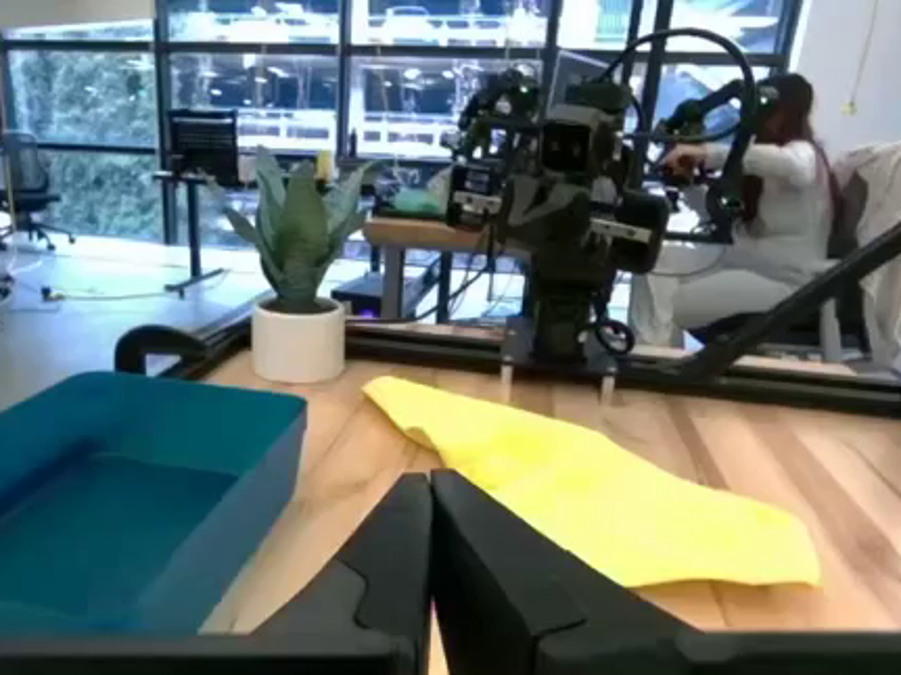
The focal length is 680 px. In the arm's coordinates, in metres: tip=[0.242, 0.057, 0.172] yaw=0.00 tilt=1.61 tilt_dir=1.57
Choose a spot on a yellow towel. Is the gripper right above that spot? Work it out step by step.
Yellow towel: at (659, 529)
Where the gripper would land: below the image
Error right in the image ≈ 0.185 m
Error up in the image ≈ 0.278 m
Image right, in the arm's axes = (cos(yaw), sin(yaw)) = (cos(0.00), sin(0.00)) = (1.000, 0.000)
Image up, in the arm's axes = (-sin(yaw), cos(yaw)) = (0.000, 1.000)
Move = error right · image right + error up · image up = 0.185 · (1.000, 0.000) + 0.278 · (0.000, 1.000) = (0.185, 0.278) m
Goal = tip + move = (0.242, 0.057) + (0.185, 0.278) = (0.427, 0.335) m
Length of the move = √(0.185² + 0.278²) = 0.334 m
Lined up (within 0.02 m)? 0.334 ≥ 0.02, so no
